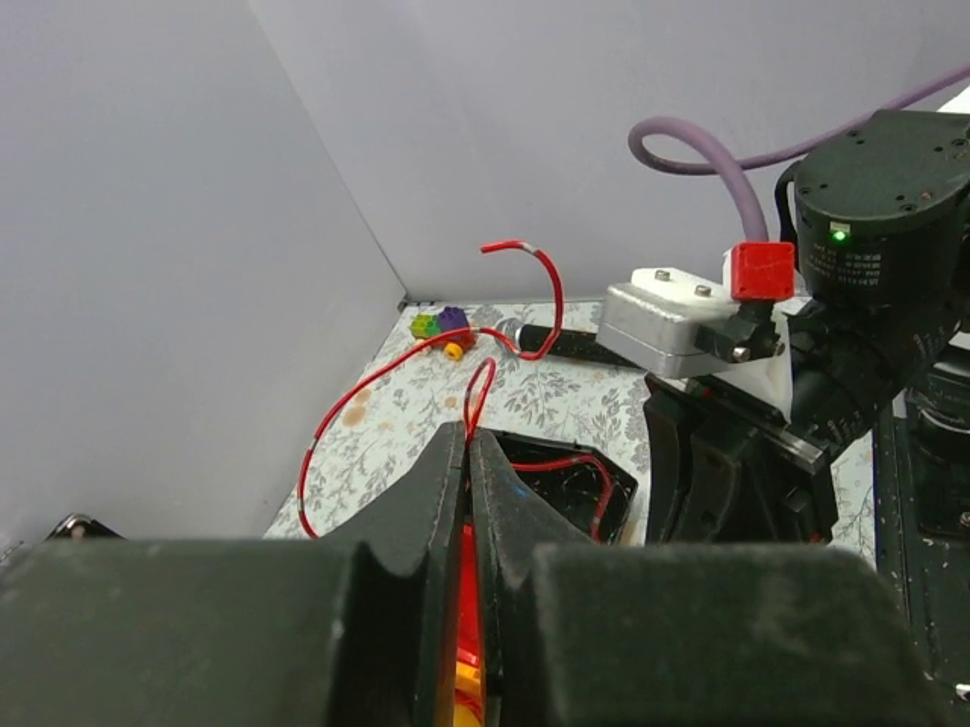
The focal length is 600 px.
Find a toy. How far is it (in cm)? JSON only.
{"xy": [426, 326], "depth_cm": 93.3}
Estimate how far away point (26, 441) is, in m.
0.588
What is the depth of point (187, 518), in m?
0.738
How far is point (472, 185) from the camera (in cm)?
88.3
